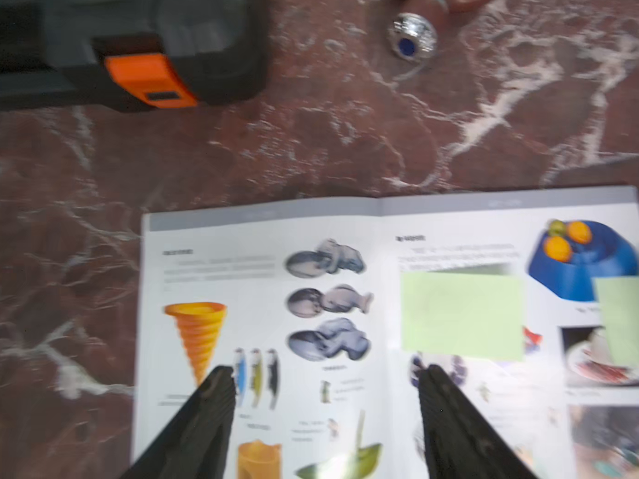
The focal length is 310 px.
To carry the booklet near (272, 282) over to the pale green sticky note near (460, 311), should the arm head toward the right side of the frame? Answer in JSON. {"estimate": "yes"}
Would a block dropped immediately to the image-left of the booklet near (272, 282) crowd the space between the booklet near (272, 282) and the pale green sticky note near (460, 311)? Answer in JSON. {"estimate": "no"}
